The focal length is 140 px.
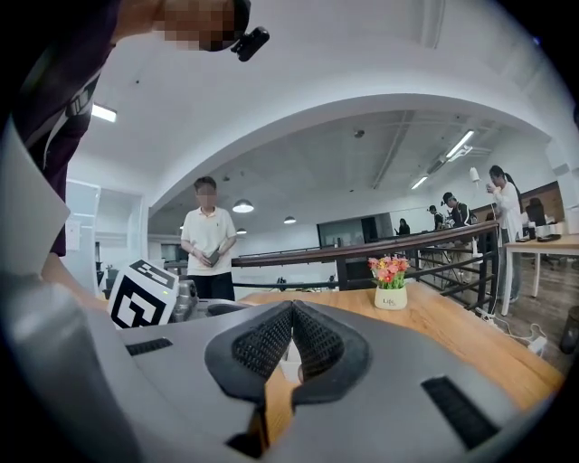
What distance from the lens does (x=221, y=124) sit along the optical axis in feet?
4.741

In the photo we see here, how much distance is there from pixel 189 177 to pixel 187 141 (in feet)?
2.605

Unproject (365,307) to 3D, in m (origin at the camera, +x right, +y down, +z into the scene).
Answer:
(0.307, 0.316, 0.484)

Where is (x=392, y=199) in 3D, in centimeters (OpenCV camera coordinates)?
(415.8, -131.6, 485.9)

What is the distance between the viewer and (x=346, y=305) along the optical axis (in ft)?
1.777

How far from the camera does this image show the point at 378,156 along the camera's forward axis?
346.6 cm

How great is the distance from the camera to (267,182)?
4180 mm

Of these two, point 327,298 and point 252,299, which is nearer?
point 327,298

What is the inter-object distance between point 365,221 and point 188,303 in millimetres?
6196

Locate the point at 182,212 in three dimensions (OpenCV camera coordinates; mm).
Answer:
(-4488, -779, 4691)

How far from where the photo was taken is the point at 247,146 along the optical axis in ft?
4.504

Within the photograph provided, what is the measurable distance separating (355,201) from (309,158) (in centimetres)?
288.8

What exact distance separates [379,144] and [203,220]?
431.9 cm

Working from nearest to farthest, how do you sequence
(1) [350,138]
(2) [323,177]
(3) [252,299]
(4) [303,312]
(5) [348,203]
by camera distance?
1. (4) [303,312]
2. (3) [252,299]
3. (1) [350,138]
4. (2) [323,177]
5. (5) [348,203]

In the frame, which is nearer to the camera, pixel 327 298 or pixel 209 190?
pixel 327 298

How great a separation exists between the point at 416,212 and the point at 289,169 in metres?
5.430

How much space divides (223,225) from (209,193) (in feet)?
1.094

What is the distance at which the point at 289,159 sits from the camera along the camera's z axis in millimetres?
3358

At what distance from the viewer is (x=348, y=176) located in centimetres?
441.8

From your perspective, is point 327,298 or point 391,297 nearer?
point 391,297

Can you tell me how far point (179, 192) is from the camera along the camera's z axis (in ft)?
6.464

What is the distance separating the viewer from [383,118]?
2148 mm

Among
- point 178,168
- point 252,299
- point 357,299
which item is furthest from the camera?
point 178,168
